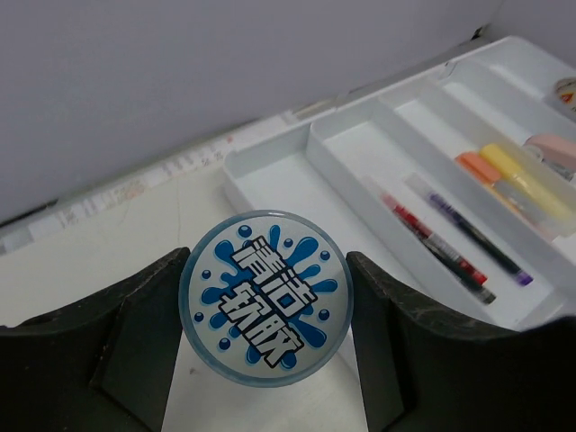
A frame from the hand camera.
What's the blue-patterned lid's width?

62mm.

